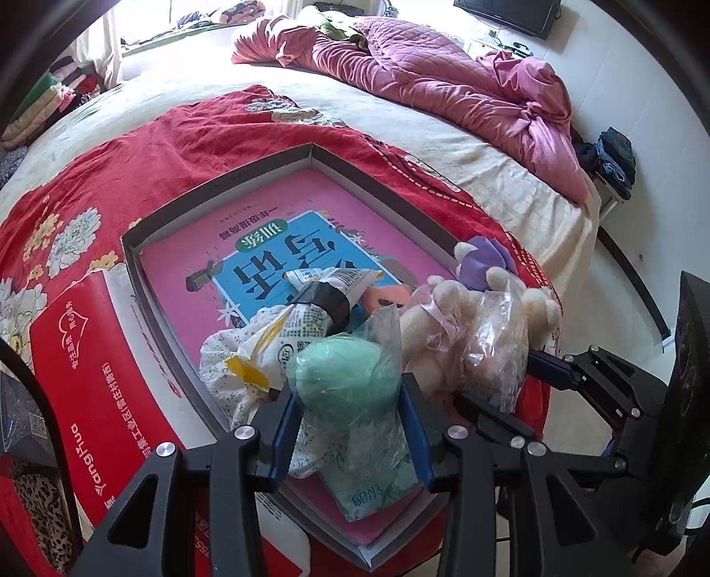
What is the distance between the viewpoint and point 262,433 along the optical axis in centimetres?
7.7

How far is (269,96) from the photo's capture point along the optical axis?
1.314 feet

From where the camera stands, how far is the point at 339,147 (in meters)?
0.30

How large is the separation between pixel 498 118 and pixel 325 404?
0.66m

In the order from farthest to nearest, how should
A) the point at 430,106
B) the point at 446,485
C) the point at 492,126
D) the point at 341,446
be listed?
the point at 430,106, the point at 492,126, the point at 341,446, the point at 446,485

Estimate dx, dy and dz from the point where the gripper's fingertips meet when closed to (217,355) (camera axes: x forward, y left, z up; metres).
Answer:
(0.012, 0.078, 0.009)

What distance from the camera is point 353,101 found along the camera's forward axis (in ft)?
1.50

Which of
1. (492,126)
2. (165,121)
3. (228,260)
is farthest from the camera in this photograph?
(492,126)

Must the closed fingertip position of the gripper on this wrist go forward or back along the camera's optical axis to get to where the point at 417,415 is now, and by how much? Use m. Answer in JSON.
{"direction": "back", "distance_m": 0.045}

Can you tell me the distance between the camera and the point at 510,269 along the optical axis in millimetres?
174

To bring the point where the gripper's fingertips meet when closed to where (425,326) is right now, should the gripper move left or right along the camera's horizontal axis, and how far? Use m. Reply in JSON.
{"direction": "right", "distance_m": 0.038}

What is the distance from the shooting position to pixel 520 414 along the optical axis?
0.598ft

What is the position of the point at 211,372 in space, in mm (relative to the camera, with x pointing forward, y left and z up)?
(139, 81, -35)

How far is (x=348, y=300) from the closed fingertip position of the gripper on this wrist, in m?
0.05

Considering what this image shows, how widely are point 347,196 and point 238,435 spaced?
0.813 feet

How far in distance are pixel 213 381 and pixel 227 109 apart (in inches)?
19.55

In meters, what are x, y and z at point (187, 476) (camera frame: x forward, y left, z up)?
(0.060, 0.050, -0.050)

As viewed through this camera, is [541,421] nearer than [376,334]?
No

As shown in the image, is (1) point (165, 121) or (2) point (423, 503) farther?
(1) point (165, 121)

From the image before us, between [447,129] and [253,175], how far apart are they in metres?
0.43

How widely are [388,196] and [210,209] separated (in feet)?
0.56

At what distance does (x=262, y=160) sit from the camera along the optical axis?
0.24 meters

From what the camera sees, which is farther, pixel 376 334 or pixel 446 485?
pixel 376 334

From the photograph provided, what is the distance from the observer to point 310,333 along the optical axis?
13.5 cm

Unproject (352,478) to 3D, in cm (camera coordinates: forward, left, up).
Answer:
(11.9, 0.0, -8.4)

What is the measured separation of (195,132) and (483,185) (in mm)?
437

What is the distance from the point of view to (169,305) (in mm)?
176
